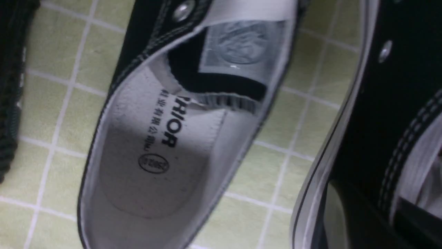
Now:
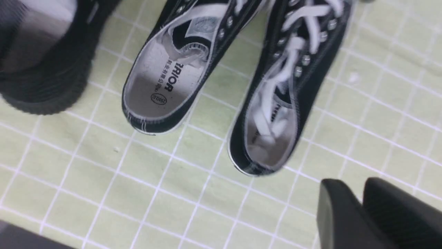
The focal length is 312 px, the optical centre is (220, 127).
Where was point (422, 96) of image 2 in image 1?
out of view
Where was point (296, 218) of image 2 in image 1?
out of view
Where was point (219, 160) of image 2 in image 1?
[266, 239]
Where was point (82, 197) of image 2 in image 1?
out of view
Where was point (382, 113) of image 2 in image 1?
out of view
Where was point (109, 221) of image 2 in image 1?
out of view
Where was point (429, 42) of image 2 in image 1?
out of view
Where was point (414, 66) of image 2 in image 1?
out of view
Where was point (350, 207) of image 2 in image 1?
on the gripper
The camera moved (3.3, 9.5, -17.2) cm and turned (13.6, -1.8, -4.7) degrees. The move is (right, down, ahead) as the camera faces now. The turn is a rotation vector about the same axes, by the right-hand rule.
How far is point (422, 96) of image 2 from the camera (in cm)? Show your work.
Match in image 1: out of view, so can't triangulate
Depth by eye ≈ 40.7 cm
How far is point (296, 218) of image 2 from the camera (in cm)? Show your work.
Match in image 1: out of view, so can't triangulate
Depth by eye ≈ 37.6 cm
